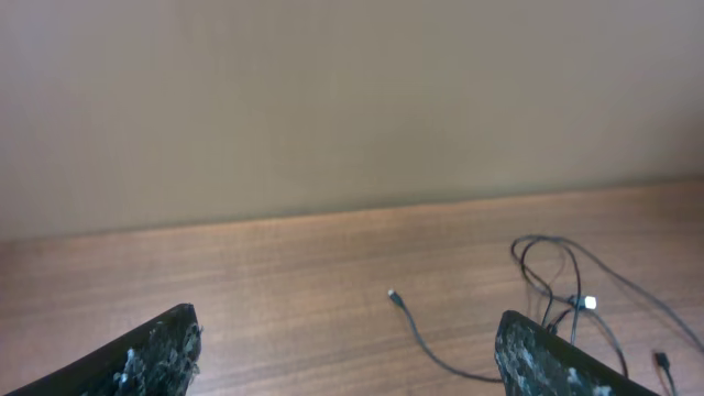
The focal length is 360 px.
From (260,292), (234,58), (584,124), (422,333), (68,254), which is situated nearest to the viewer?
(234,58)

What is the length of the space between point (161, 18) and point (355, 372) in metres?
0.442

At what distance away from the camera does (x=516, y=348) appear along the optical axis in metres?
0.085

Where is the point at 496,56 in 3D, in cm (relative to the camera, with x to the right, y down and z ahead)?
(18.5, -18.3, 45.6)

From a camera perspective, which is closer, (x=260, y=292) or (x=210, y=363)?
(x=210, y=363)

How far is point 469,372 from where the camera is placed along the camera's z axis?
418 mm

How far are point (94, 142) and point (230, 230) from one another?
0.215 m

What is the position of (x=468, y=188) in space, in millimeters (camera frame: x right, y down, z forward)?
(203, -19, 627)

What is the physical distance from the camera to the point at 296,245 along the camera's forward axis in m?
0.545

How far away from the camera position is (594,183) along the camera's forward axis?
67.1 cm

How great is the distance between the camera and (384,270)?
1.701ft

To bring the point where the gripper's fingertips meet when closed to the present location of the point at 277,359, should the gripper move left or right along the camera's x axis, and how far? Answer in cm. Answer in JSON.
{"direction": "left", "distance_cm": 8.8}

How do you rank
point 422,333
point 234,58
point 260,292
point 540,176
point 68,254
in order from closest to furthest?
point 234,58, point 422,333, point 260,292, point 68,254, point 540,176

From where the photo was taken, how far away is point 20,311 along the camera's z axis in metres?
0.458

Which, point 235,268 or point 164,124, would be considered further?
point 235,268

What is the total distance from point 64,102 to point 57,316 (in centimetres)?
27.1

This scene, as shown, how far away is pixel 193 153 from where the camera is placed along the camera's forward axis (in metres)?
0.487

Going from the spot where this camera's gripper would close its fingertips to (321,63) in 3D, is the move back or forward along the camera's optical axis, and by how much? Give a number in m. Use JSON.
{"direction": "forward", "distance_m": 0.331}

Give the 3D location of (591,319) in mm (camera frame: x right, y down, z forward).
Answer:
(318, 161, 471)

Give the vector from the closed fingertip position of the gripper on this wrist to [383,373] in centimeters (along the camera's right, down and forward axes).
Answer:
(3.7, 17.0, 32.0)

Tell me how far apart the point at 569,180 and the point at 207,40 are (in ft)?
2.087

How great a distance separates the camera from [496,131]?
0.545m

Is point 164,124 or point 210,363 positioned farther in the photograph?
point 164,124

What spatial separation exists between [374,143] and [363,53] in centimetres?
13.8

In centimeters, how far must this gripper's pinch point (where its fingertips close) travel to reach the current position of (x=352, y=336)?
37.8

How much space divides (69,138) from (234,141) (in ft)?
0.654

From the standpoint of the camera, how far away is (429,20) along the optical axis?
1.343ft
